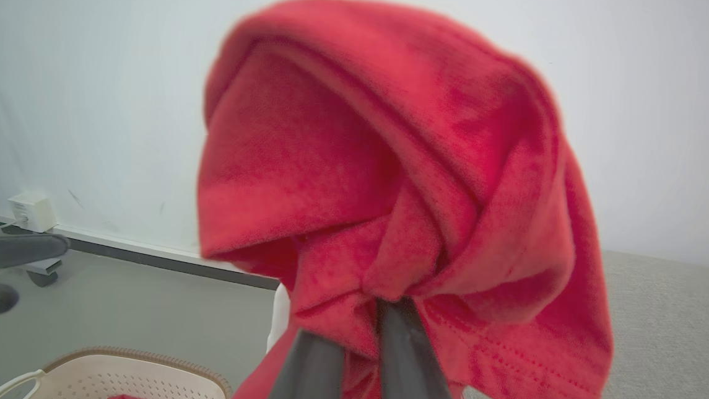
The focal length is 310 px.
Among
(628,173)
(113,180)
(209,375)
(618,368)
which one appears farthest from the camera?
(113,180)

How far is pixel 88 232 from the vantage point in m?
0.836

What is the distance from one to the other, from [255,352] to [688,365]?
671 millimetres

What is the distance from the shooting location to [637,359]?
0.236 metres

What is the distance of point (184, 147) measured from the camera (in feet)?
2.196

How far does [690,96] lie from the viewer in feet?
1.458

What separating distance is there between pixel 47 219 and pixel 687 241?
153.7 centimetres

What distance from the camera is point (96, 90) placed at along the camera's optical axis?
0.654 m

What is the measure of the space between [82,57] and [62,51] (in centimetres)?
5.3

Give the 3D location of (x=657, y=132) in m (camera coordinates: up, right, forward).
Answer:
(0.116, 0.517, 0.476)

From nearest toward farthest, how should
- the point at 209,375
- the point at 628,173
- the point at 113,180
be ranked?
the point at 209,375
the point at 628,173
the point at 113,180

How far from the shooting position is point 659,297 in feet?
1.005

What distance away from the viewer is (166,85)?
620 millimetres

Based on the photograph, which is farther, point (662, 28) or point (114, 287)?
point (114, 287)

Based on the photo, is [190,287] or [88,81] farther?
[190,287]

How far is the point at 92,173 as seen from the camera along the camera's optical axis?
749 millimetres

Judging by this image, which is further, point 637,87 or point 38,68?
point 38,68

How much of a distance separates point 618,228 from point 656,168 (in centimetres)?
12.8

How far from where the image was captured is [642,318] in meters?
0.277

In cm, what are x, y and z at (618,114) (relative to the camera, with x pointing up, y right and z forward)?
(14.5, 44.3, 48.0)

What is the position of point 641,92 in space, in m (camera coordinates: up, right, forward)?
(0.176, 0.466, 0.461)

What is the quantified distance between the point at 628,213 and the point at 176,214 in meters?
0.987

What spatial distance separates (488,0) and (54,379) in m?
0.848
